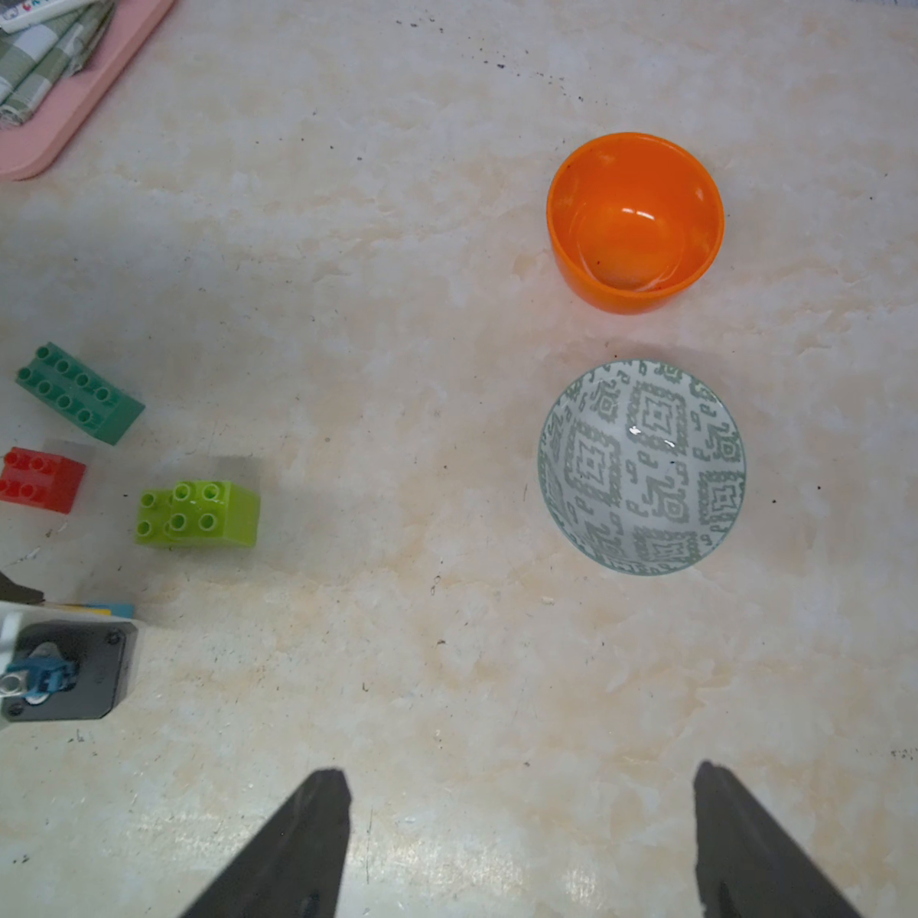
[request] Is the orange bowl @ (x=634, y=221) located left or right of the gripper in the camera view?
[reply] right
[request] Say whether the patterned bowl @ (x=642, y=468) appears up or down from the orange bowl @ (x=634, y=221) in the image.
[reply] down
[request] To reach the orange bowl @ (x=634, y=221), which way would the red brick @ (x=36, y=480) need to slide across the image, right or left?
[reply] right
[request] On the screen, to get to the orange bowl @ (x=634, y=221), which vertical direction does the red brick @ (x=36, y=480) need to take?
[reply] up
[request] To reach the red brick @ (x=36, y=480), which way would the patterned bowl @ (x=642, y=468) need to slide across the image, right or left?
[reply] left
